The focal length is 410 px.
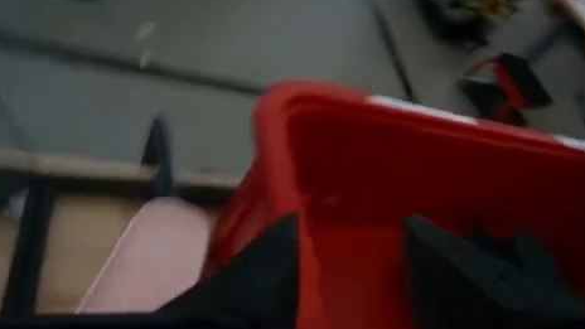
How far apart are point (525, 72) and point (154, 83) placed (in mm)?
2234

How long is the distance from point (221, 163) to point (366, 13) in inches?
68.27

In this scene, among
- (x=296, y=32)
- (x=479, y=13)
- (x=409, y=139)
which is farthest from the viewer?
(x=479, y=13)

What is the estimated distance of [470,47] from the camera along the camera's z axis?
3.20m

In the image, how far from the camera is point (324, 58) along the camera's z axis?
7.580 ft

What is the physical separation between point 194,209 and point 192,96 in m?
1.44

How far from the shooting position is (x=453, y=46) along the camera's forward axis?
309.5 cm

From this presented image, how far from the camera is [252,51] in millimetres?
2082

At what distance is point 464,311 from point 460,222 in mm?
551

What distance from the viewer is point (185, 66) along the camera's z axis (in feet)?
6.03

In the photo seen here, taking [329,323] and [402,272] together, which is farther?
[402,272]

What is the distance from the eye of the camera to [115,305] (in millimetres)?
335

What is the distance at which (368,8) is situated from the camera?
285.0cm

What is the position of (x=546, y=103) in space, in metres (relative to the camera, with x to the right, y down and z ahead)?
(1.559, -0.372, 2.413)

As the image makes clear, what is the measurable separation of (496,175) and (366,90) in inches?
75.16

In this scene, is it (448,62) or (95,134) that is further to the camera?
(448,62)

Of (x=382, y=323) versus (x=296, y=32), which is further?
(x=296, y=32)

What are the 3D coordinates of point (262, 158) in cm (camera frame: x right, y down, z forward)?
(-1.9, -0.4, 26.4)

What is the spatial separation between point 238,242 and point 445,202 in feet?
0.92

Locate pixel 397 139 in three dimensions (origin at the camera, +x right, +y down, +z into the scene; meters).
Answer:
(0.098, -0.023, 0.373)

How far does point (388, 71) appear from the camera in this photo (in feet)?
8.31

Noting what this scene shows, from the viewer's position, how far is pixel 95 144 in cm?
147.5

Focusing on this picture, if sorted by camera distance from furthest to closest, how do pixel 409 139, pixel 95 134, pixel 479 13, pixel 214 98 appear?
pixel 479 13, pixel 214 98, pixel 95 134, pixel 409 139
